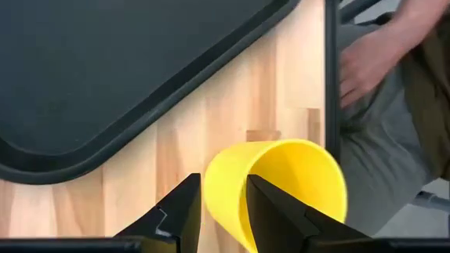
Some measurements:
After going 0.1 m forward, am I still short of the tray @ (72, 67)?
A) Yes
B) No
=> A
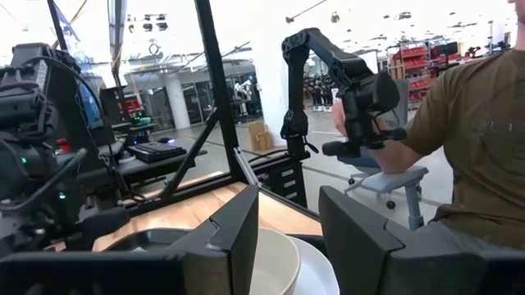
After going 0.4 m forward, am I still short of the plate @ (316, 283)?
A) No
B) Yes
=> A
